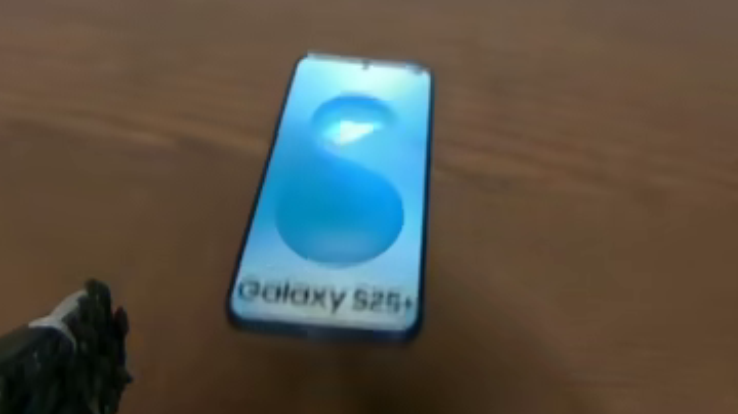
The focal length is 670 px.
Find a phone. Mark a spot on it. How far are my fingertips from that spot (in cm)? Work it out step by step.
Where the fingertips would meet: at (436, 345), depth ≈ 9.5 cm
Phone: at (326, 283), depth ≈ 26.3 cm
Forward = object depth - fingertip depth = 26.3 - 9.5 = 16.8 cm
Right of the fingertips ≈ -4.5 cm
Down from the fingertips ≈ 3.5 cm
Straight-line distance = sqrt(forward^2 + right^2 + down^2) = sqrt(16.8^2 + (-4.5)^2 + 3.5^2) = 17.7 cm
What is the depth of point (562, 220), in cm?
31.5
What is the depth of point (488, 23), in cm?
42.4
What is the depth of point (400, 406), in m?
0.24
